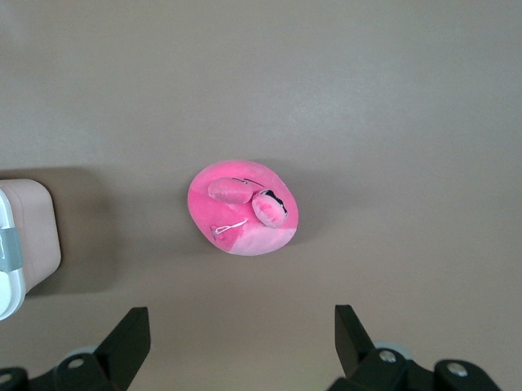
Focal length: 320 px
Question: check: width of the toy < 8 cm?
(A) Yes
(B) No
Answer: B

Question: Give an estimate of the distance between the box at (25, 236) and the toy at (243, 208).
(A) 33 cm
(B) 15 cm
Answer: A

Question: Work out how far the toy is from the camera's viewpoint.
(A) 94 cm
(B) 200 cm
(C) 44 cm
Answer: C

